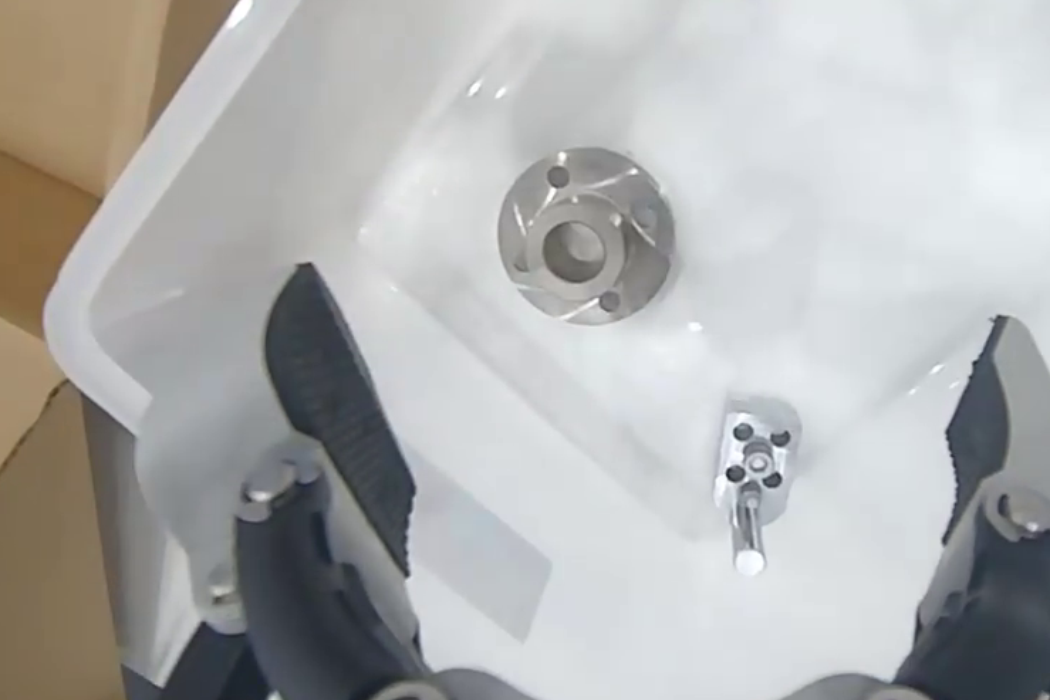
Input: Is the pin too wide for a 50 millimetres grip? Yes or no?
Output: No.
Input: From what you can see on screen, is the round metal flange up or down from the pin?
Output: Up.
Input: On screen, relative to the white tray located at 193,108, is the pin up or down?
Output: Down.
Input: Compared with the round metal flange, is the pin further right or left in the photo?
Output: Right.
